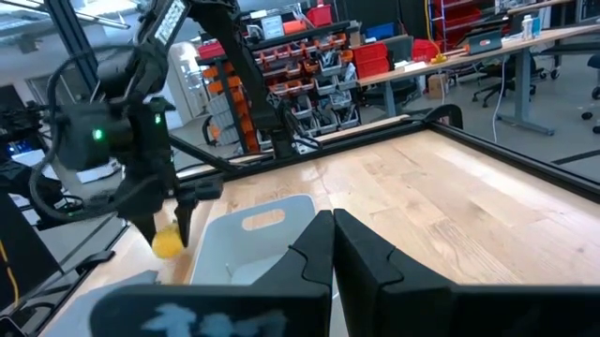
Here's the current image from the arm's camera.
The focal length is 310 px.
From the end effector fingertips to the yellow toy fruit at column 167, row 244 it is 16 in.
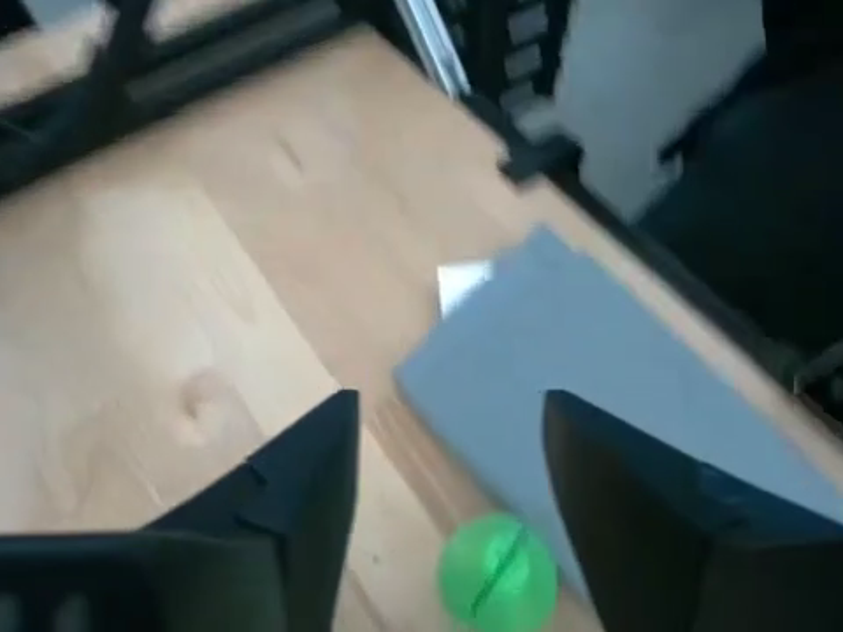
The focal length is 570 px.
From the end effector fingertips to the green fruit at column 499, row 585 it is 5 in.
